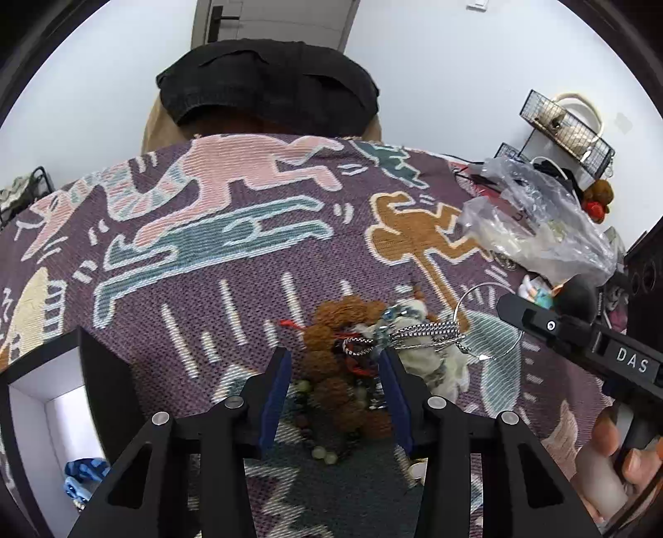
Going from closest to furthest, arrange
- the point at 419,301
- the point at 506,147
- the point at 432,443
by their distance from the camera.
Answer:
the point at 432,443, the point at 419,301, the point at 506,147

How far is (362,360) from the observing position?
0.152m

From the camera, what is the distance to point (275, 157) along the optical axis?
0.927 feet

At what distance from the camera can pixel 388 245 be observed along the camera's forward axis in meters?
0.239

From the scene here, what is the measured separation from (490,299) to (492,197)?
6.71 inches

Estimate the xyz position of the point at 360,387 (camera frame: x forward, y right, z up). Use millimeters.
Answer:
(150, 16, -62)

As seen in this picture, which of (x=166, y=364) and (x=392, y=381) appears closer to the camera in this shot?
(x=392, y=381)

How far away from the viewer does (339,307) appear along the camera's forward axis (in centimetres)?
16.0

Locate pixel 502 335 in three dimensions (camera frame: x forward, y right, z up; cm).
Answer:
(20.7, 16.5, -4.7)

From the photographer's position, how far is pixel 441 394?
154 millimetres

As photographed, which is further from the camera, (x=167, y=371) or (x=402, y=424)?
(x=167, y=371)

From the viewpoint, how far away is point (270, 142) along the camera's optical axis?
276mm

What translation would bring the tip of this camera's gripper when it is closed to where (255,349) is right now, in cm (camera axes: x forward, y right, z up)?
(2.4, -5.0, -0.5)

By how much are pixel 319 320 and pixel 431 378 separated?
8.4 centimetres

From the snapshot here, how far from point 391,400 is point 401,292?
0.131 m

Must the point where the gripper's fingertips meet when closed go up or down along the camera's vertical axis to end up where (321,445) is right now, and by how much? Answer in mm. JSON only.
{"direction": "down", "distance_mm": 56}

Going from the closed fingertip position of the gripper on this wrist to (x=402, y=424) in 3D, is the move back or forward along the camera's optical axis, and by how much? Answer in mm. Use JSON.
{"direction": "back", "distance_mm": 56}

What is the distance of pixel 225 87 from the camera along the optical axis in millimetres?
309

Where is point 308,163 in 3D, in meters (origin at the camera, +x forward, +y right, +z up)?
(0.299, -0.032, 0.161)

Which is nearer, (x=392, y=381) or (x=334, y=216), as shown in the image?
(x=392, y=381)

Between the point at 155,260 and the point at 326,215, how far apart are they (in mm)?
164

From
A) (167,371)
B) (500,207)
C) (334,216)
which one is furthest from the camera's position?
(500,207)

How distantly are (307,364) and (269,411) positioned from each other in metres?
0.064

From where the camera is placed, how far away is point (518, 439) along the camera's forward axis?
2.03 inches

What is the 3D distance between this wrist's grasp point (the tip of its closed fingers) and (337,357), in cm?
1.6

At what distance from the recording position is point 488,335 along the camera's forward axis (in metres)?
0.205

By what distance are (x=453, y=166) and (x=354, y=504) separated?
1.693 ft
